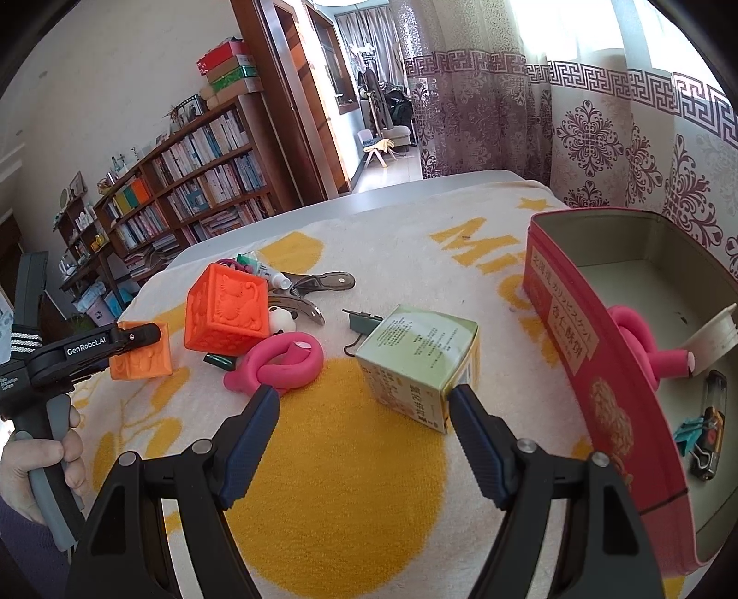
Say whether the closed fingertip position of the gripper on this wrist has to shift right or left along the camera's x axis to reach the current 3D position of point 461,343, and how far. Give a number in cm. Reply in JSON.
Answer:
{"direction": "right", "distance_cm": 4.5}

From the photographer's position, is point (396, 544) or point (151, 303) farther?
point (151, 303)

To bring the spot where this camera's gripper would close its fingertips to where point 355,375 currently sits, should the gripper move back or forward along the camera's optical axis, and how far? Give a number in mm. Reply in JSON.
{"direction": "forward", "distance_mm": 59}

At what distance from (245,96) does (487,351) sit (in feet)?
4.734

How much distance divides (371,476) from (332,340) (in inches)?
4.45

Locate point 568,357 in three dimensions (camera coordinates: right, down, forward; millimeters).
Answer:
(125, 26, 138)

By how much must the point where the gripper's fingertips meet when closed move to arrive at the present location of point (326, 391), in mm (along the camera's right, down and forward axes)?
(-25, 15, 54)

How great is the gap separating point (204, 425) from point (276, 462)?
0.258 ft

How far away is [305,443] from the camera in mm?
157

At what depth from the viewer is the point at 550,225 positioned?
0.578 ft

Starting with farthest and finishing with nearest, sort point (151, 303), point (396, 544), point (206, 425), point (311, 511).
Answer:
1. point (151, 303)
2. point (206, 425)
3. point (311, 511)
4. point (396, 544)

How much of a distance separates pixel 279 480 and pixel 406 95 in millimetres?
4607

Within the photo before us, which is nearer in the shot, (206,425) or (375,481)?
(375,481)

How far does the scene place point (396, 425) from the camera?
0.499 feet

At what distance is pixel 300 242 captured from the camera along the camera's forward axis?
38.4cm

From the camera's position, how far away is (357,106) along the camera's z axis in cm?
316.8

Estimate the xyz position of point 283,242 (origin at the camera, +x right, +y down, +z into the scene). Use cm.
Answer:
(-11.6, -10.6, 39.5)

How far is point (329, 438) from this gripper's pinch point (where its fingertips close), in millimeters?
50

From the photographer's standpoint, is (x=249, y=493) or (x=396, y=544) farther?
(x=249, y=493)

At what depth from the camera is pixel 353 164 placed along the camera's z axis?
9.202 feet

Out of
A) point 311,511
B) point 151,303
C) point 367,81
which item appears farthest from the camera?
point 367,81

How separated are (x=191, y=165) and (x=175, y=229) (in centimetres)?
45.3

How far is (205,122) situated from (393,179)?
2.060 metres

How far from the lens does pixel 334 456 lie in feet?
0.480

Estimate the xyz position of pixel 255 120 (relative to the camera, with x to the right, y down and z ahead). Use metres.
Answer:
(-0.518, -0.934, 1.052)

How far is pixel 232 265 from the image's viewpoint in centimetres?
27.8

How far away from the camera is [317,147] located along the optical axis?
137.7 cm
